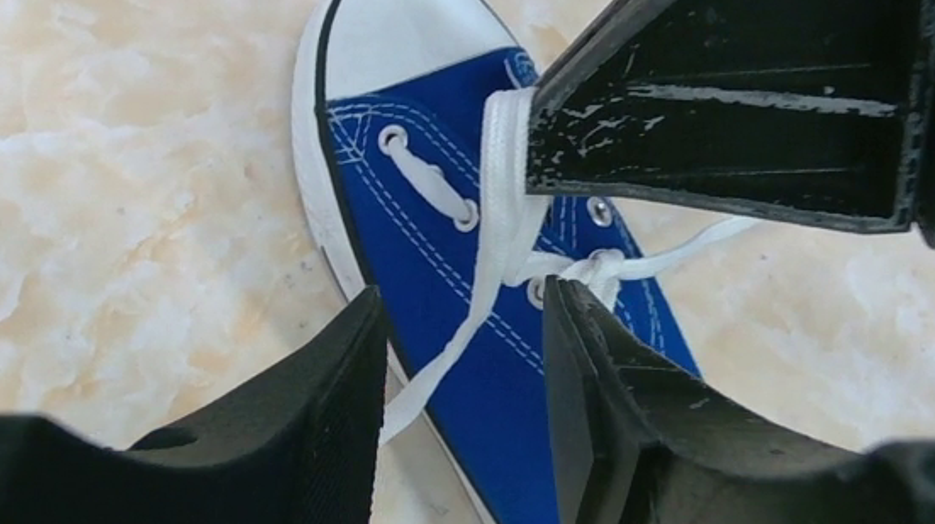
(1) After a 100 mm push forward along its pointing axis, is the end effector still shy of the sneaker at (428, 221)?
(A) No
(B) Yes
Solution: A
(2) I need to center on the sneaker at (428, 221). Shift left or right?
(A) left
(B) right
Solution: A
